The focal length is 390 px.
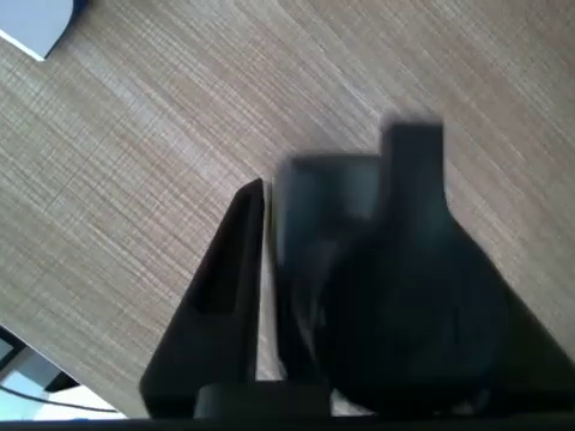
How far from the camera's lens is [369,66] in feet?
0.620

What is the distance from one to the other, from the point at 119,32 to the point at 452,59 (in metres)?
0.160

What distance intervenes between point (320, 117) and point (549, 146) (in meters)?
0.118

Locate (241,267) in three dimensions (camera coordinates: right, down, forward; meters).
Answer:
(-0.011, 0.012, 0.093)

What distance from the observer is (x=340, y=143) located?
0.193 m

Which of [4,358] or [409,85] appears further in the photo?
[4,358]

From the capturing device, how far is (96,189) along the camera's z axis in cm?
19.2

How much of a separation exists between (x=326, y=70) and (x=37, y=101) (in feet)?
0.453

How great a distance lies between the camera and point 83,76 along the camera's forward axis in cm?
18.6

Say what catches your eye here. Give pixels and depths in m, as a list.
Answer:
- scanner [30, 18]: 0.168 m

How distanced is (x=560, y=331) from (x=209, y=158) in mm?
207

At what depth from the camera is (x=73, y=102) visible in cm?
18.8

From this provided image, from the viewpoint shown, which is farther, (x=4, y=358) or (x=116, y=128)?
(x=4, y=358)

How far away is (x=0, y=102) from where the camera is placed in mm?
187

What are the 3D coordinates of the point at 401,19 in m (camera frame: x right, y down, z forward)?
(0.055, -0.095, 0.187)

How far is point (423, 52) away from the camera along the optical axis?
0.620 feet

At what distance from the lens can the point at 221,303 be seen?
84 millimetres
